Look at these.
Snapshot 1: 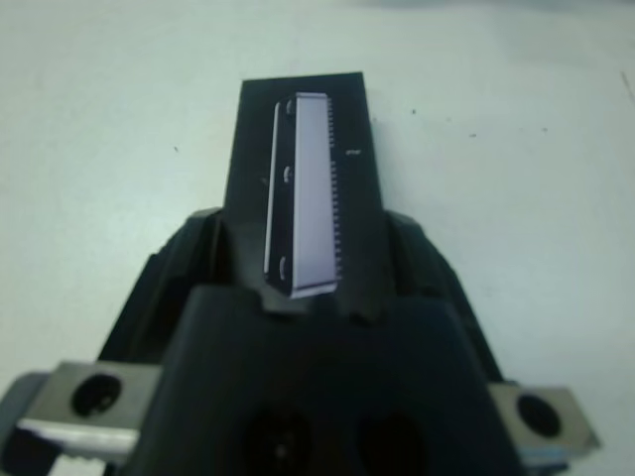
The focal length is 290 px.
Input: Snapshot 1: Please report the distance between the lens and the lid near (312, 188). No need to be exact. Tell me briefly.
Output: The lid near (312, 188) sits 10 cm from the camera.
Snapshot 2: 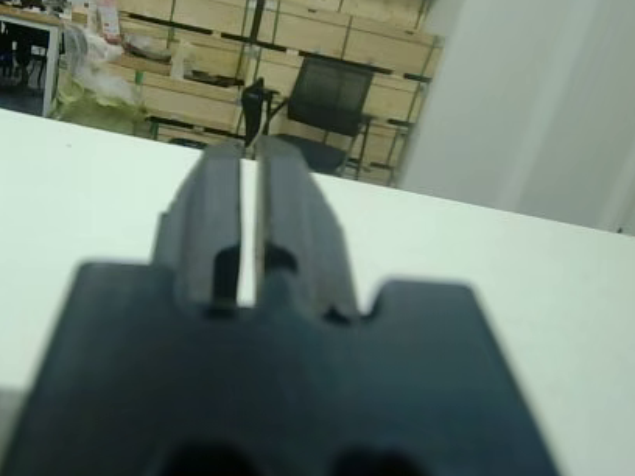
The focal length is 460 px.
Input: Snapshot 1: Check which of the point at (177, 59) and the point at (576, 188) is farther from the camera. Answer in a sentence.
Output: Of the point at (177, 59) and the point at (576, 188), the one sitting further away is the point at (177, 59).
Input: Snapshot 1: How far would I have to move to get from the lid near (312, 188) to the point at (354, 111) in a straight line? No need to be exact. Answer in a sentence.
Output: The direct distance between the lid near (312, 188) and the point at (354, 111) works out to 4 cm.
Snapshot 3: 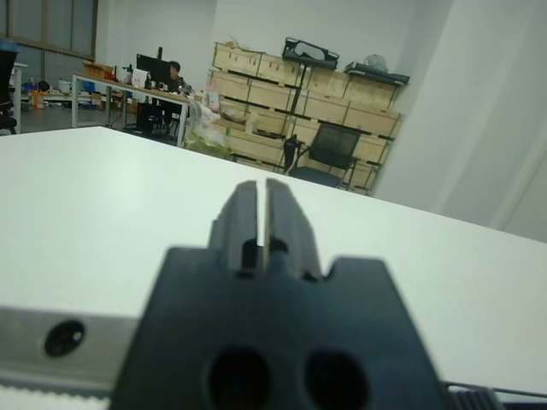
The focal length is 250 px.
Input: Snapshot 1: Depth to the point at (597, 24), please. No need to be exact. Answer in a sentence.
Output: The camera sees the point at (597, 24) at a depth of 18 cm.
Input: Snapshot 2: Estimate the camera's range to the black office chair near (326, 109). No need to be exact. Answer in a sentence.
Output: By my estimate, the black office chair near (326, 109) is 233 cm from the camera.
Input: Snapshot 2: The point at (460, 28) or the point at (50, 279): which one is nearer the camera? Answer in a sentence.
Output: Measured from the camera, the closer of the point at (460, 28) and the point at (50, 279) is the point at (50, 279).
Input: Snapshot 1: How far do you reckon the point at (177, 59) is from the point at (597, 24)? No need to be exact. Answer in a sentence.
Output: As the crow flies, the point at (177, 59) to the point at (597, 24) is 28 cm.
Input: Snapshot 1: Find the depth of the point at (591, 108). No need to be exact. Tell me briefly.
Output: The depth of the point at (591, 108) is 16 cm.
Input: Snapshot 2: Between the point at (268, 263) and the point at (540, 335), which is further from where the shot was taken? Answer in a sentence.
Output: Between the point at (540, 335) and the point at (268, 263), the more distant from the lens is the point at (540, 335).
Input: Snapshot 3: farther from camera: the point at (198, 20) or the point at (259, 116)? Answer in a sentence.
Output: Between the point at (259, 116) and the point at (198, 20), the one that lies farther from the camera is the point at (198, 20).
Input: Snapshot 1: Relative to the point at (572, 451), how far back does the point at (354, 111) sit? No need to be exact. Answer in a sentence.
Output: From the camera, the point at (354, 111) is more distant than the point at (572, 451) by 8 cm.
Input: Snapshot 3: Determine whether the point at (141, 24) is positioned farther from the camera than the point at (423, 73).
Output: yes
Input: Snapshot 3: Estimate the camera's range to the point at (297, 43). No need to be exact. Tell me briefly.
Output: The point at (297, 43) is at a depth of 278 cm.
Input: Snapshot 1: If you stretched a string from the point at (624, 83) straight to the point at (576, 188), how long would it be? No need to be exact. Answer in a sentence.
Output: In the real scene, the point at (624, 83) and the point at (576, 188) are separated by 9 cm, point to point.
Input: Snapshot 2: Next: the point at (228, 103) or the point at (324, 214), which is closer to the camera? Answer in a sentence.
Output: Measured from the camera, the closer of the point at (228, 103) and the point at (324, 214) is the point at (324, 214).
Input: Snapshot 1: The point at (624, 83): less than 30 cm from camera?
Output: yes
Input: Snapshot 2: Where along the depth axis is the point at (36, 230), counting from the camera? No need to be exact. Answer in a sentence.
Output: The estimated depth of the point at (36, 230) from the camera is 33 cm.
